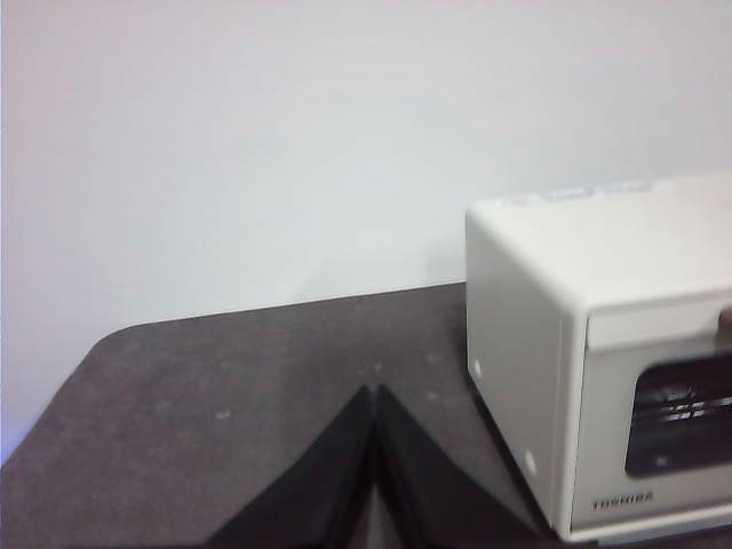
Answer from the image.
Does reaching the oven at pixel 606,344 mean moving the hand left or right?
Right, no doubt.

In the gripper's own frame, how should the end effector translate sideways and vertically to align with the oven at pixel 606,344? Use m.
Move 0.123 m to the right and 0.062 m down.

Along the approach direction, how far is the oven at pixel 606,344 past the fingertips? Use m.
About 0.143 m.

